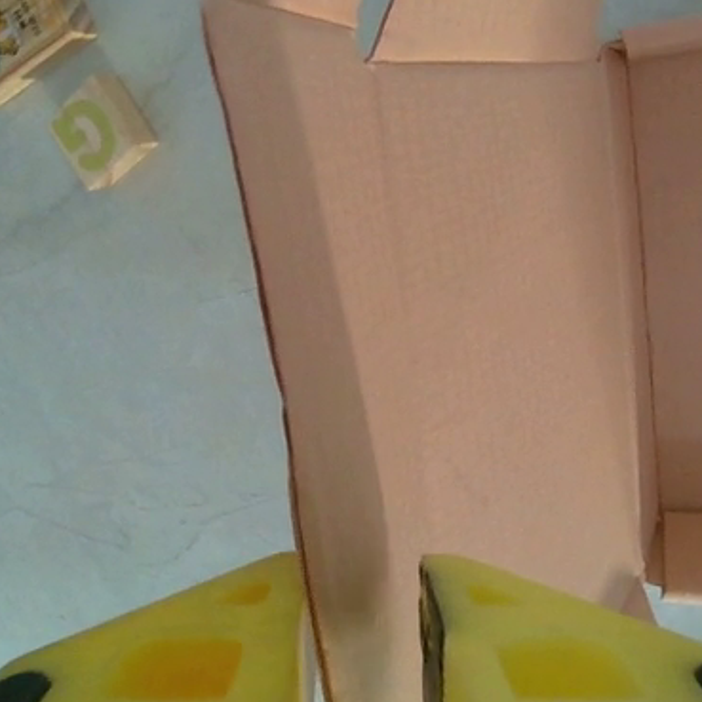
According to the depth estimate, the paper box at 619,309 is 20.5 centimetres from the camera.
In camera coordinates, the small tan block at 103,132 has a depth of 26.4 centimetres.
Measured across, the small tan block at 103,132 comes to 3.1 centimetres.
